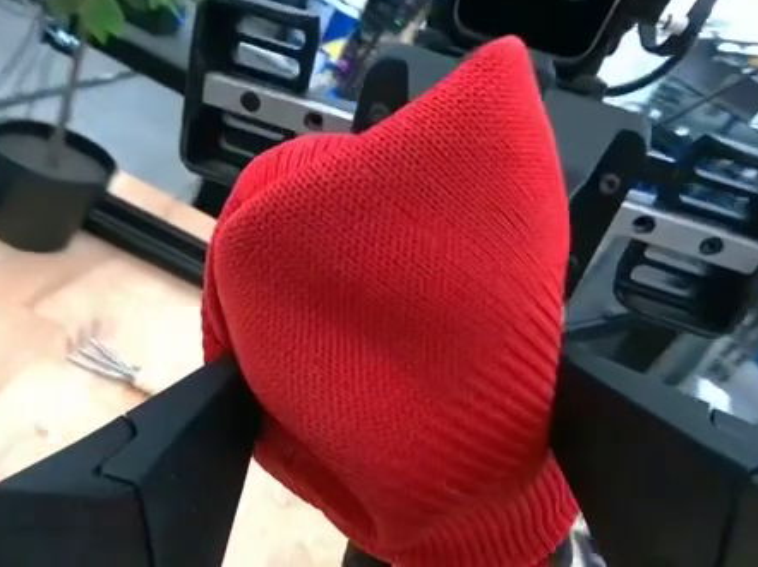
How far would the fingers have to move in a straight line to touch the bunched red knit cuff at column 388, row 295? 0.032 m
